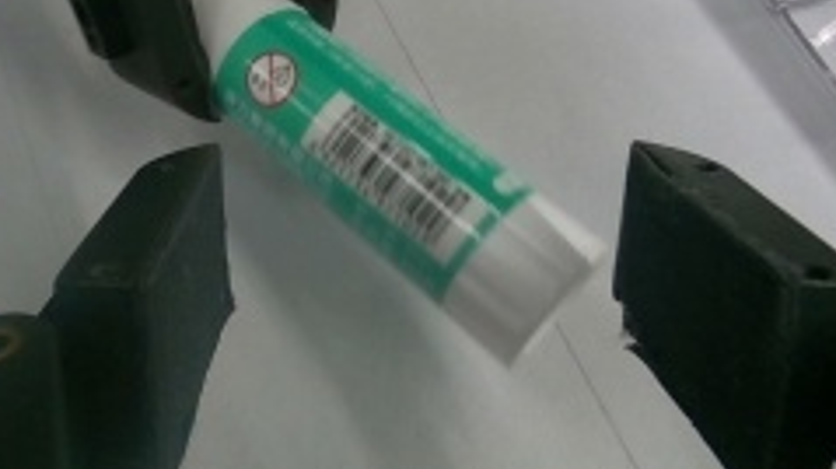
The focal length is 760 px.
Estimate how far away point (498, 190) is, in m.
0.120
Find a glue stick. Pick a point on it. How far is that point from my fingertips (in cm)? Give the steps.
Where the fingertips would meet: pixel (415, 201), depth ~ 11.2 cm
Glue stick: pixel (487, 246), depth ~ 11.6 cm
Forward = object depth - fingertip depth = 11.6 - 11.2 = 0.4 cm
Right of the fingertips ~ 1.1 cm
Down from the fingertips ~ 0.7 cm
Total distance = sqrt(forward**2 + right**2 + down**2) = sqrt(0.4**2 + 1.1**2 + 0.7**2) = 1.4 cm
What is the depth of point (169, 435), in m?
0.075
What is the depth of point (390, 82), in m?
0.133
